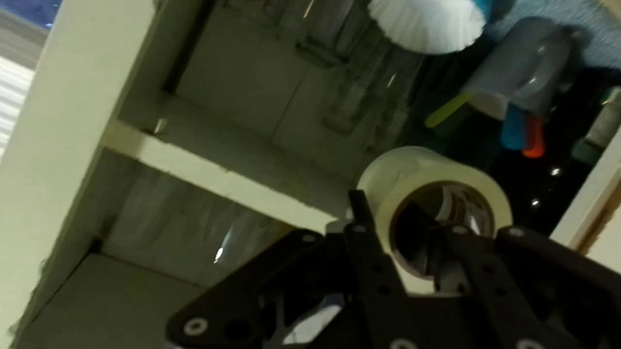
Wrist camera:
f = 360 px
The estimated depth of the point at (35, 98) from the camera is 213 mm.
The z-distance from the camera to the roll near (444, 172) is 154 mm.
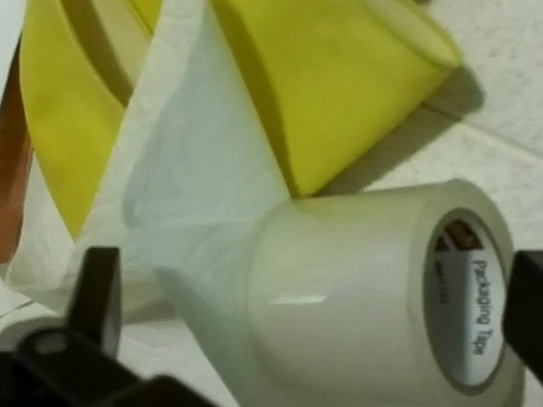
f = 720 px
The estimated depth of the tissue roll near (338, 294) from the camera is 165 mm.
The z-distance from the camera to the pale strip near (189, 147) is 174 mm.
